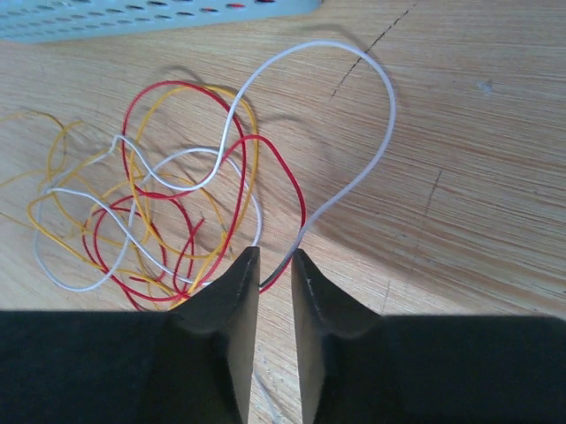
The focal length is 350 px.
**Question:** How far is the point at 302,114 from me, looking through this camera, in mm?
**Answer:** About 158 mm

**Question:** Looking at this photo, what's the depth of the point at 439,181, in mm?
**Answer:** About 131 mm

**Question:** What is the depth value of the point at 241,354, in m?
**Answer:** About 0.079 m

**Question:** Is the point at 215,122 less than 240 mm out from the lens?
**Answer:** Yes

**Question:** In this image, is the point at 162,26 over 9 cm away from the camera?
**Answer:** Yes

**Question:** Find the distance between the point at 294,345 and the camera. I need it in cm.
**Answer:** About 17.9 cm

